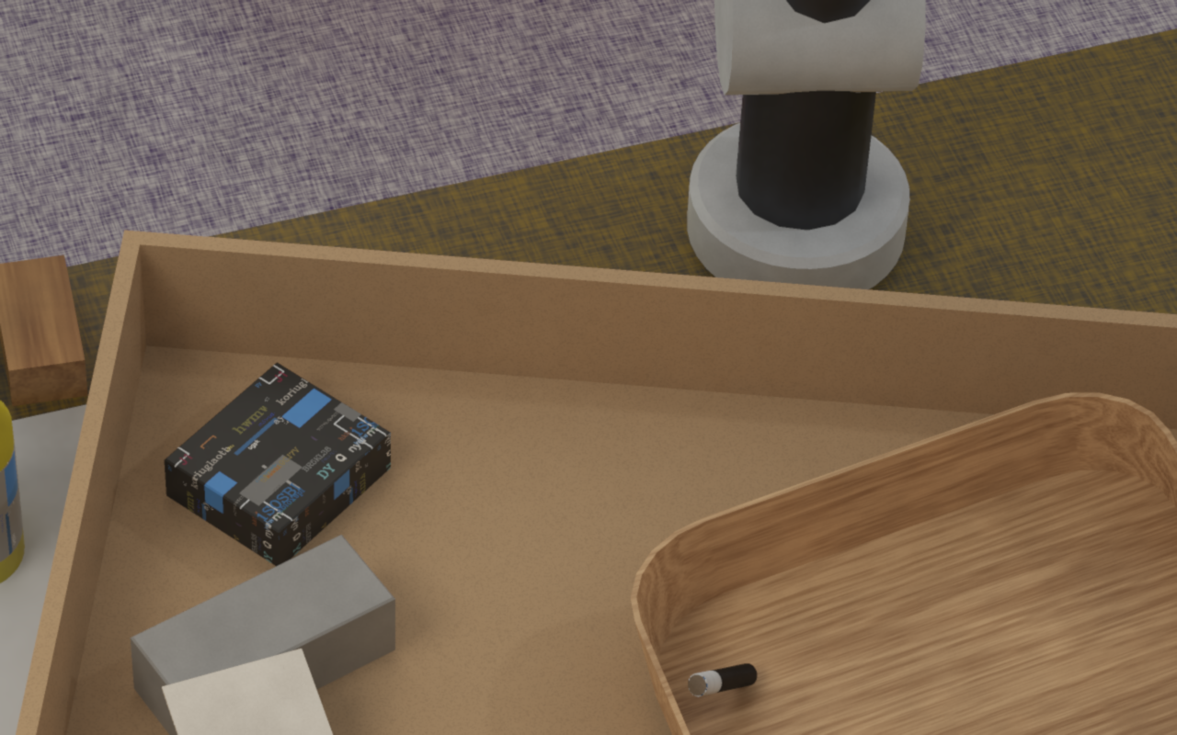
**Question:** Can you see whether the box seen at x=278, y=464 or the spot at pixel x=131, y=7 is farther from the camera?
**Answer:** the spot at pixel x=131, y=7

**Question:** What is the distance between the box seen at x=278, y=464 and the spot at pixel x=1, y=34, measured point to point? Roughly is fine.
**Answer:** 4 ft

**Question:** Relative to the camera, is the block seen at x=271, y=622 farther off than the spot at pixel x=1, y=34?
**Answer:** no

**Question:** What's the distance to the battery seen at x=722, y=679 from the camera position? Roughly is fine.
**Answer:** 6 ft

